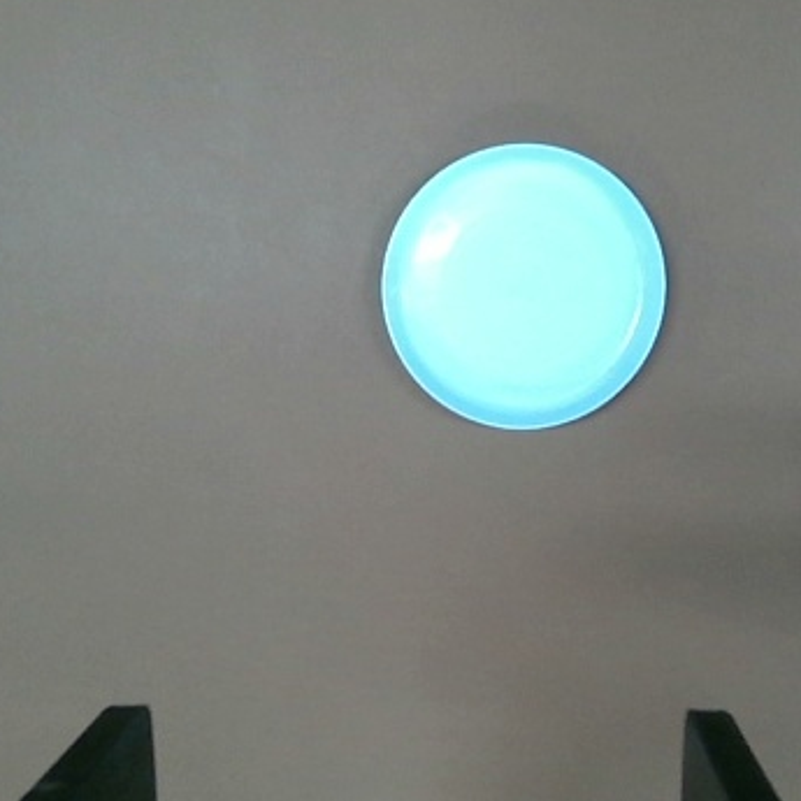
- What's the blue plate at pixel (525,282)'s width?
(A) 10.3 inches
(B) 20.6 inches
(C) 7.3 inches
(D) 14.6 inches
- (C) 7.3 inches
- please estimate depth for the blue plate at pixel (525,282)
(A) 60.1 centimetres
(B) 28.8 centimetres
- (A) 60.1 centimetres
